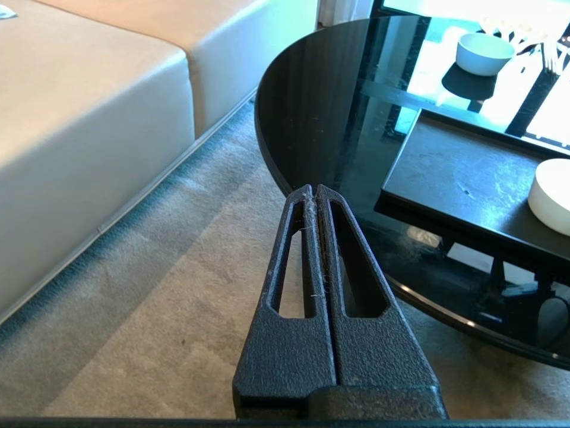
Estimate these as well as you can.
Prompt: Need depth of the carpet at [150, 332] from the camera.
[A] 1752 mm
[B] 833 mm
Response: [B] 833 mm

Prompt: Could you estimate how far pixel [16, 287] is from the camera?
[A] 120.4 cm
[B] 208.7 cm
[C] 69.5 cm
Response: [C] 69.5 cm

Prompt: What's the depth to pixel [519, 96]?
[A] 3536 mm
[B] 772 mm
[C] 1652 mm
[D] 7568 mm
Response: [B] 772 mm

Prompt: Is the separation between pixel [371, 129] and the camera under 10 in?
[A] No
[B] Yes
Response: [A] No

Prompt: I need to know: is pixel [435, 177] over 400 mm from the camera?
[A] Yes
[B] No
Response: [A] Yes

